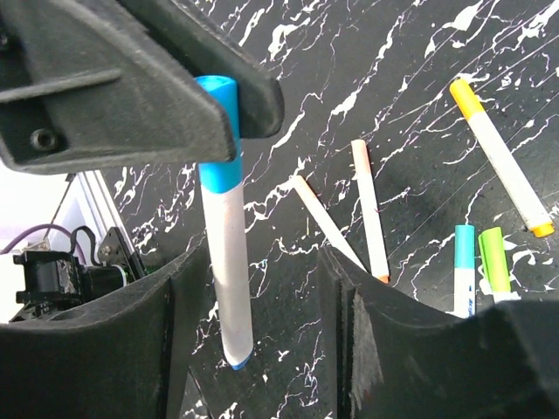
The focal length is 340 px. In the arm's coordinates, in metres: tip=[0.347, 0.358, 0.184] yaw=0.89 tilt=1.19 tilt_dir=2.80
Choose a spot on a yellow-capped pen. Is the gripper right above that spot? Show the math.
Yellow-capped pen: at (536, 218)
Going straight down, the gripper lands at: (394, 262)
Error right in the picture: about 0.096 m
Error up in the picture: about 0.023 m
Picture right, in the arm's axes = (cos(yaw), sin(yaw)) = (cos(0.89), sin(0.89)) = (0.629, 0.777)
Picture up, in the arm's axes = (-sin(yaw), cos(yaw)) = (-0.777, 0.629)
Move = error right * picture right + error up * picture up = 0.096 * (0.629, 0.777) + 0.023 * (-0.777, 0.629) = (0.043, 0.089) m
Goal = tip + move = (0.347, 0.358) + (0.043, 0.089) = (0.390, 0.447) m
Distance to move = sqrt(0.043^2 + 0.089^2) = 0.099 m
Lined up (within 0.02 m)? 0.099 >= 0.02, so no
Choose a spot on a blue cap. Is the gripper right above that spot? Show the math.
Blue cap: at (465, 240)
Going straight down, the gripper lands at: (394, 262)
Error right in the picture: about 0.054 m
Error up in the picture: about 0.013 m
Picture right, in the arm's axes = (cos(yaw), sin(yaw)) = (cos(0.89), sin(0.89)) = (0.629, 0.777)
Picture up, in the arm's axes = (-sin(yaw), cos(yaw)) = (-0.777, 0.629)
Move = error right * picture right + error up * picture up = 0.054 * (0.629, 0.777) + 0.013 * (-0.777, 0.629) = (0.024, 0.050) m
Goal = tip + move = (0.347, 0.358) + (0.024, 0.050) = (0.371, 0.408) m
Distance to move = sqrt(0.024^2 + 0.050^2) = 0.055 m
Lined up (within 0.02 m)? 0.055 >= 0.02, so no
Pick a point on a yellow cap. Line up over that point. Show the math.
Yellow cap: at (468, 104)
Going straight down, the gripper lands at: (394, 262)
Error right in the picture: about 0.066 m
Error up in the picture: about 0.109 m
Picture right, in the arm's axes = (cos(yaw), sin(yaw)) = (cos(0.89), sin(0.89)) = (0.629, 0.777)
Picture up, in the arm's axes = (-sin(yaw), cos(yaw)) = (-0.777, 0.629)
Move = error right * picture right + error up * picture up = 0.066 * (0.629, 0.777) + 0.109 * (-0.777, 0.629) = (-0.043, 0.120) m
Goal = tip + move = (0.347, 0.358) + (-0.043, 0.120) = (0.304, 0.478) m
Distance to move = sqrt((-0.043)^2 + 0.120^2) = 0.127 m
Lined up already (within 0.02 m)? 0.127 >= 0.02, so no
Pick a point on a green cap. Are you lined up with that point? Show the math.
Green cap: at (492, 244)
Going straight down, the gripper lands at: (394, 262)
Error right in the picture: about 0.070 m
Error up in the picture: about 0.009 m
Picture right, in the arm's axes = (cos(yaw), sin(yaw)) = (cos(0.89), sin(0.89)) = (0.629, 0.777)
Picture up, in the arm's axes = (-sin(yaw), cos(yaw)) = (-0.777, 0.629)
Move = error right * picture right + error up * picture up = 0.070 * (0.629, 0.777) + 0.009 * (-0.777, 0.629) = (0.037, 0.060) m
Goal = tip + move = (0.347, 0.358) + (0.037, 0.060) = (0.384, 0.418) m
Distance to move = sqrt(0.037^2 + 0.060^2) = 0.070 m
Lined up (within 0.02 m)? 0.070 >= 0.02, so no
